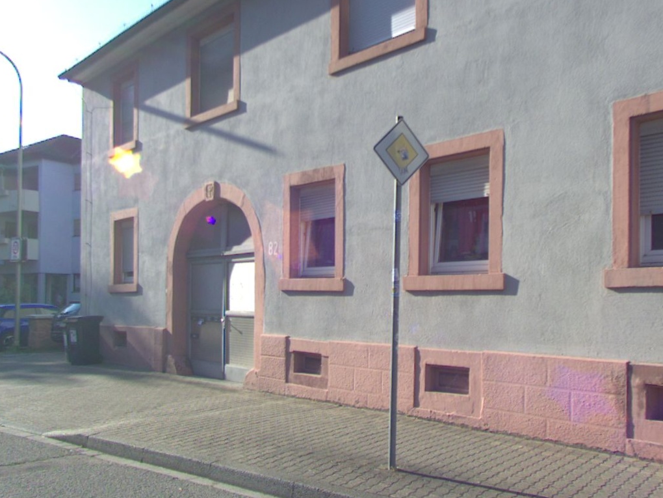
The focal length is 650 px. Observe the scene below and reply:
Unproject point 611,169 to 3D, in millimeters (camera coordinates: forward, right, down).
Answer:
(6154, 2663, -728)

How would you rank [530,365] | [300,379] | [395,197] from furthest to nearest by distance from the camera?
[300,379] → [395,197] → [530,365]

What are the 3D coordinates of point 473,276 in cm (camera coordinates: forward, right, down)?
(720, 159, 30)

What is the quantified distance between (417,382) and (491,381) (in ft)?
3.39

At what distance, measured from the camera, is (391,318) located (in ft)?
26.7

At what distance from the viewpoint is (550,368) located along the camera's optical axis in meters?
6.38

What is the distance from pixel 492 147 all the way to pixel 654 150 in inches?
66.9

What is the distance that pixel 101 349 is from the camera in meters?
14.8

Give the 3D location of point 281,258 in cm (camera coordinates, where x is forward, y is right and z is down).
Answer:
(995, -75, 16)

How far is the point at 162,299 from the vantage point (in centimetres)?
1281

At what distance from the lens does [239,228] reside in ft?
37.7

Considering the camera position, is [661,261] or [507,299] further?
[507,299]

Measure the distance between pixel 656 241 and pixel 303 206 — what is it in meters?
5.26

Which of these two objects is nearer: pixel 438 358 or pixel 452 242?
pixel 438 358

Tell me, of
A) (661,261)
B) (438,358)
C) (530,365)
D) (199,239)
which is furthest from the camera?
(199,239)

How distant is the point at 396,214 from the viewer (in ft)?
27.1

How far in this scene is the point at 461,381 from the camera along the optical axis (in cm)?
739

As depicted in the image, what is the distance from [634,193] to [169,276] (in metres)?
9.02

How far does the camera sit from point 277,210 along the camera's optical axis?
10089mm

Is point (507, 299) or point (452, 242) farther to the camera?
point (452, 242)

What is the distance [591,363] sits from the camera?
19.9ft

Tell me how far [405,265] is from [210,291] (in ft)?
17.3

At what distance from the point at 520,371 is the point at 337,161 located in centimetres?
395
